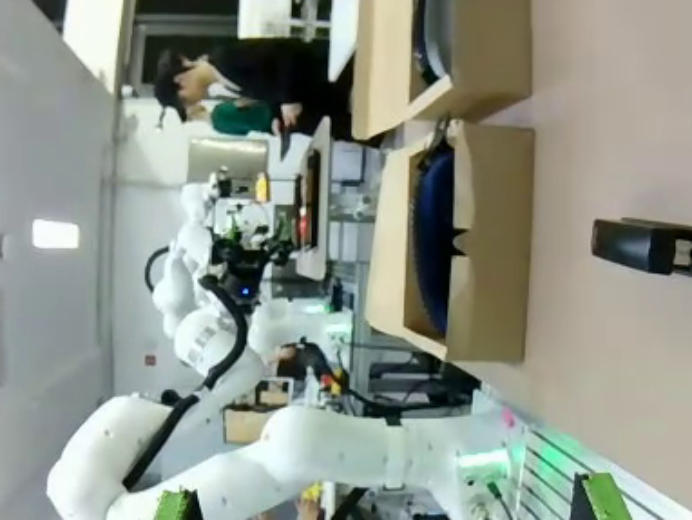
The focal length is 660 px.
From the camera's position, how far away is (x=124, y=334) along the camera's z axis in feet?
18.976

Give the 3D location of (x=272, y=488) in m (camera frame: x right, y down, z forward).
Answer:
(-0.112, 0.344, 0.950)

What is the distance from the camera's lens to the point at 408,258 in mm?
827

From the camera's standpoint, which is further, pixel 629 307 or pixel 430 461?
pixel 430 461

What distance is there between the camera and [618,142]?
0.491 metres

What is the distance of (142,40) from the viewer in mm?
5424

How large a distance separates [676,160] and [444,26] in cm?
40.1

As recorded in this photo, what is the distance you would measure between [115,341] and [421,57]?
217.57 inches

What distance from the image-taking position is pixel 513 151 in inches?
25.69

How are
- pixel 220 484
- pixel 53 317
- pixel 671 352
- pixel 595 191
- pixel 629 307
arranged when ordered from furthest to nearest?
pixel 53 317, pixel 220 484, pixel 595 191, pixel 629 307, pixel 671 352

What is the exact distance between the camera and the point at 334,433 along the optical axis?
95.5 centimetres

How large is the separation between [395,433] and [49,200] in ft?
12.848

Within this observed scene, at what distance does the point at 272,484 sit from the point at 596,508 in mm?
898

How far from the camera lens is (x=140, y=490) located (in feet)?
3.285

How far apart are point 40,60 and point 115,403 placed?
3617mm

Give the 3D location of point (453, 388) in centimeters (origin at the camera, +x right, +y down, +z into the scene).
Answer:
(49.2, 58.1, 292.8)

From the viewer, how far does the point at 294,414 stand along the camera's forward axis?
37.97 inches

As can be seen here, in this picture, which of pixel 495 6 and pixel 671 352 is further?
pixel 495 6

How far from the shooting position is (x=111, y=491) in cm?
94.2

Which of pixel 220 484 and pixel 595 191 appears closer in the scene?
pixel 595 191

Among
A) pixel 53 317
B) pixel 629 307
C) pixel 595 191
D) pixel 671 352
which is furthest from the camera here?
pixel 53 317

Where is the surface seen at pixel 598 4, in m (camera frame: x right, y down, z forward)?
(0.218, -0.227, 0.517)

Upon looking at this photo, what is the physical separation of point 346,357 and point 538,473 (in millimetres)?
1808
